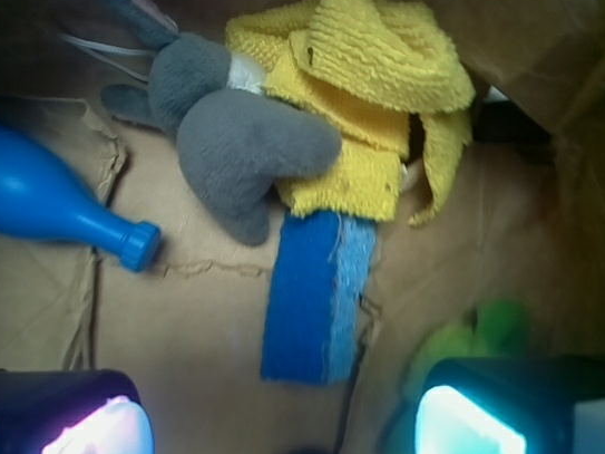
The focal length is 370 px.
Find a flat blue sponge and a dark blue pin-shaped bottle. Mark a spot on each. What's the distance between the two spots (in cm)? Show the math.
Flat blue sponge: at (316, 299), depth ≈ 12.0 cm
Dark blue pin-shaped bottle: at (31, 193), depth ≈ 11.1 cm
Offset across the image ≈ 9.5 cm
Depth offset = 12.0 − 11.1 = 0.9 cm
Total distance = √(offset across the image² + depth offset²) = √(9.5² + 0.9²) = 9.5 cm
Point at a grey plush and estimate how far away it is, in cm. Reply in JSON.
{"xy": [234, 132], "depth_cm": 9.8}
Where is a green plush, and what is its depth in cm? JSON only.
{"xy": [479, 337], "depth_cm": 13.1}
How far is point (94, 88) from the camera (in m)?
0.132
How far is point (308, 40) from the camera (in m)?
0.103
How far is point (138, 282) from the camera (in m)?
0.140
